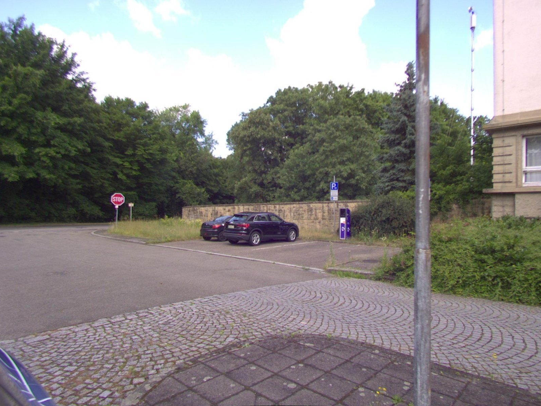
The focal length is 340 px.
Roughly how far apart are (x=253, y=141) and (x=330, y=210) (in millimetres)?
26472

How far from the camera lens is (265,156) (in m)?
46.7

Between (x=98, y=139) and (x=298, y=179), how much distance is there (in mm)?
23446

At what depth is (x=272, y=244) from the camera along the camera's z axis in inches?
666

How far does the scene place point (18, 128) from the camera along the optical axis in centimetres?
3068

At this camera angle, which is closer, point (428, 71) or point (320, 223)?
point (428, 71)

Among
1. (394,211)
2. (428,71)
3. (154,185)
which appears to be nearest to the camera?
(428,71)

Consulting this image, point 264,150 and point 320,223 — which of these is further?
point 264,150

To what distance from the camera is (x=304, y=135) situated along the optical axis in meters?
46.0

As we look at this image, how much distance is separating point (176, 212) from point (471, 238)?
6185 centimetres

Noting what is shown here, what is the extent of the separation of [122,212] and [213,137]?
25.5 meters

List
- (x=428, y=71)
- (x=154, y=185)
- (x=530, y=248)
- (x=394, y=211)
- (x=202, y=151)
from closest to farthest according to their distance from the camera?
(x=428, y=71) < (x=530, y=248) < (x=394, y=211) < (x=154, y=185) < (x=202, y=151)

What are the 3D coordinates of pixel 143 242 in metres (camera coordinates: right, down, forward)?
(-6.75, 2.04, 18.27)

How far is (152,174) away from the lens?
183 ft

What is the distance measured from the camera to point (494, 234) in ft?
26.0

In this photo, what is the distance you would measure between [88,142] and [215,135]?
2941 centimetres

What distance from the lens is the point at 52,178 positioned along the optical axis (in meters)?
32.6

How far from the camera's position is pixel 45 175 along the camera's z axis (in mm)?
32071

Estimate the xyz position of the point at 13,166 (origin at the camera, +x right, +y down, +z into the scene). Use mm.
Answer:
(-25877, -3568, 35115)

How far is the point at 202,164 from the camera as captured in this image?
64.3 m

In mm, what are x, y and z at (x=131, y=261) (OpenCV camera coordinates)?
(-4322, 1758, 10736)

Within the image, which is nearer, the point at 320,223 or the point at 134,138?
the point at 320,223

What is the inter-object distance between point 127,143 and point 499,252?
164ft
